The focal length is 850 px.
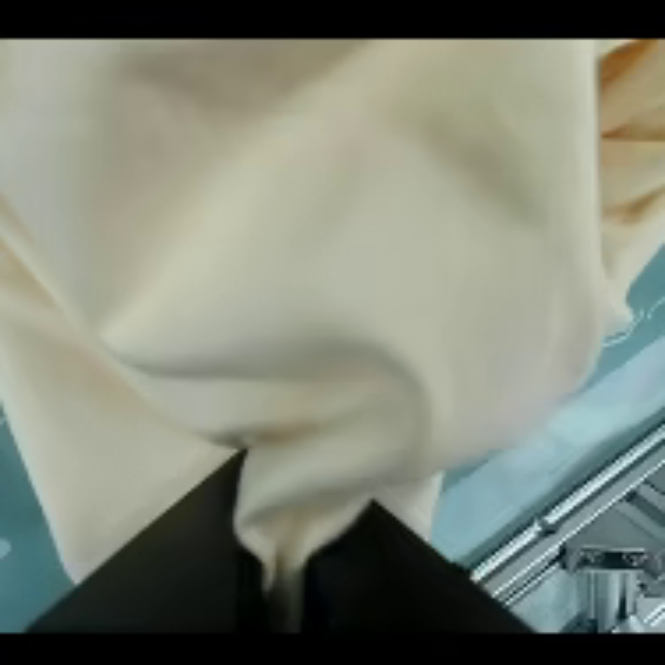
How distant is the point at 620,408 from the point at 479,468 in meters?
0.078

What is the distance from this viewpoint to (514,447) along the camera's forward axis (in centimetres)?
32.9

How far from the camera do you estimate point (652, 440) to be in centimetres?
39.0

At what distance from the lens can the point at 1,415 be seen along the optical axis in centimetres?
19.1

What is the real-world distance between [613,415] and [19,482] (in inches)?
9.83

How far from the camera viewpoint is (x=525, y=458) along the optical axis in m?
0.338

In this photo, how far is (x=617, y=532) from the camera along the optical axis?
405mm

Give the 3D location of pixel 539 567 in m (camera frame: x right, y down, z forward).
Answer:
(0.093, 0.107, 0.387)

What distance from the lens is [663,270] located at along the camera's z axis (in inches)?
12.68

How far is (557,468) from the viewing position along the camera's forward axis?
357mm

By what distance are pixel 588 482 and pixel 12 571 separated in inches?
9.90

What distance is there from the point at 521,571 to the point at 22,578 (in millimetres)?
234

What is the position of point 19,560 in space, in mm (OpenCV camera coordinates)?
(-81, 59, 216)

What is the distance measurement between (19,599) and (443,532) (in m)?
0.167

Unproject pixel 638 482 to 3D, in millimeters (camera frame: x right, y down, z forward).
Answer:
(140, 69, 394)

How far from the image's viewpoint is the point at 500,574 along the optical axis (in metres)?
0.372

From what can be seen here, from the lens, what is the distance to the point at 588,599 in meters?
0.437
